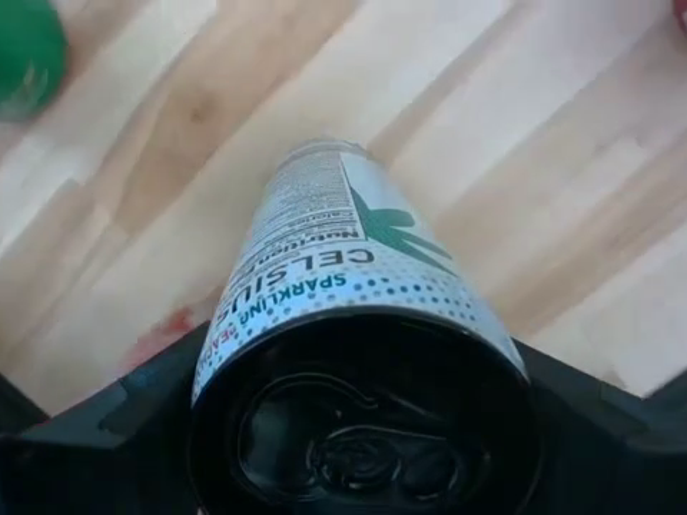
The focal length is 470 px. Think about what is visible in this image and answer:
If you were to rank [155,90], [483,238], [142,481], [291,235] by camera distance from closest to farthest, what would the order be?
1. [142,481]
2. [291,235]
3. [155,90]
4. [483,238]

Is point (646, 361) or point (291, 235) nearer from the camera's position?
point (291, 235)

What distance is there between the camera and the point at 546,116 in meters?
0.22

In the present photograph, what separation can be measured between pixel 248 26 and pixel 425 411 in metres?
0.19

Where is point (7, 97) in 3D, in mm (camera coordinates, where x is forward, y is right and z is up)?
(175, -135, 65)

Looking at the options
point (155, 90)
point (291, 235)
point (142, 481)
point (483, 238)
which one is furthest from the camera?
point (483, 238)

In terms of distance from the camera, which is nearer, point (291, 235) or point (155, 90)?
point (291, 235)

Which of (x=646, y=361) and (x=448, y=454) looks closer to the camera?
(x=448, y=454)

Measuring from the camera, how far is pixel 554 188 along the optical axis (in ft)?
0.73

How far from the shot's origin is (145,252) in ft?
0.74

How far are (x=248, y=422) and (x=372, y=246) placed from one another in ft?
0.11

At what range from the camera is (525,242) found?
0.754 ft

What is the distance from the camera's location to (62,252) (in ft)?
0.73

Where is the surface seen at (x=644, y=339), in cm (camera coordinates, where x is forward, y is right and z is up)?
(24.4, 15.0, -4.1)

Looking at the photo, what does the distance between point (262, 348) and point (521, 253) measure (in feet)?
0.64

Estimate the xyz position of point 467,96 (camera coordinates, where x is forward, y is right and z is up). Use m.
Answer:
(0.212, 0.055, 0.072)

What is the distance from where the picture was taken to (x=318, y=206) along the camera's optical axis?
99mm

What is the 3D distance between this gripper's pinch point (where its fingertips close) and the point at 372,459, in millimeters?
42

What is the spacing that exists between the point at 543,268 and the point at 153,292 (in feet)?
0.64

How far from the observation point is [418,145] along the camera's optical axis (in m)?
0.22

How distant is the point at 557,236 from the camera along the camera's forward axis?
0.752 feet

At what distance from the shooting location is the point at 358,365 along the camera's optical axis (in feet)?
0.22

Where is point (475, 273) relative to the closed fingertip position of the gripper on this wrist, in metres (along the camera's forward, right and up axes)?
(0.123, 0.064, 0.012)

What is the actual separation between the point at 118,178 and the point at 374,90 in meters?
0.13

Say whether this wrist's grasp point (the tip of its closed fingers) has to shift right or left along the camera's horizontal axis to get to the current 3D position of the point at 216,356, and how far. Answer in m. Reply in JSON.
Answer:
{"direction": "left", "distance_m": 0.019}

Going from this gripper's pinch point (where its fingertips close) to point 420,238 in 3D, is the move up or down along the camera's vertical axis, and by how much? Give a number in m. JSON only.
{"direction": "up", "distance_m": 0.024}

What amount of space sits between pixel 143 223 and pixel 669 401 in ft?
0.92
